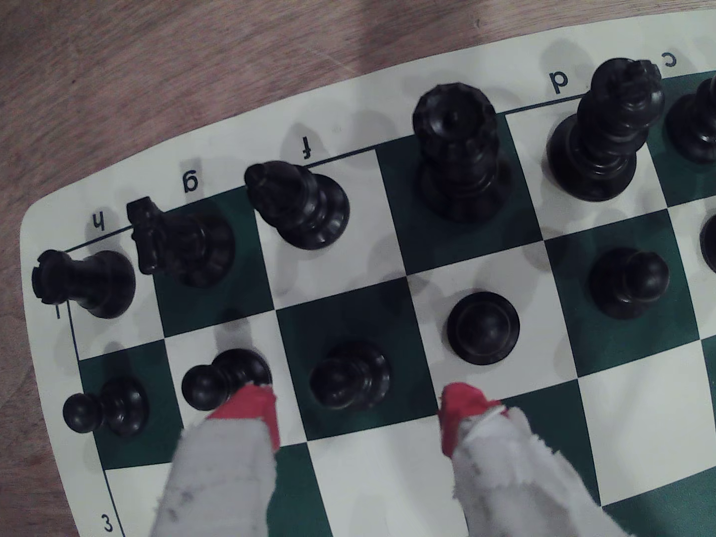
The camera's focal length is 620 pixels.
Tell me the distance between the camera and the surface at <0, 255>. Answer in a sentence.
From the lens, the surface at <0, 255> is about 0.198 m away.
How much is the distance from the surface at <377, 393> to the black pawn seen at <349, 375>? Answer in a sentence.
The 3D distance between the surface at <377, 393> and the black pawn seen at <349, 375> comes to 0.021 m.
Given the surface at <122, 350> and the black pawn seen at <349, 375>, return the one farther from the camera. Answer in a sentence.
Between the surface at <122, 350> and the black pawn seen at <349, 375>, the one lying at greater depth is the surface at <122, 350>.
I'd like to know the distance between the surface at <117, 96> and the surface at <122, 350>. Answer in a sentence.
The surface at <117, 96> and the surface at <122, 350> are 0.088 m apart.
